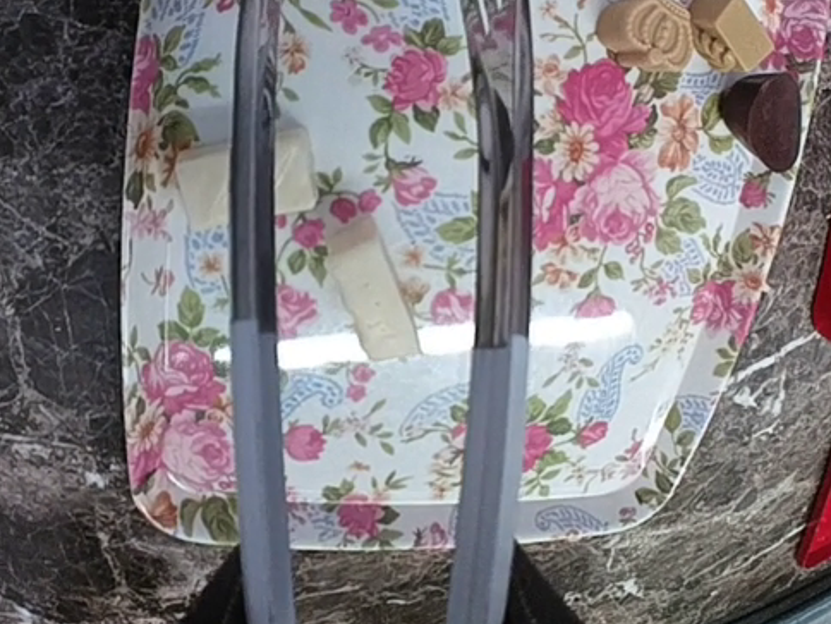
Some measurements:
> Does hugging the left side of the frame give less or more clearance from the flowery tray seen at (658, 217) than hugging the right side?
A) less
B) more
B
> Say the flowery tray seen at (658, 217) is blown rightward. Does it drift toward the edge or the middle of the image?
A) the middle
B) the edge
B
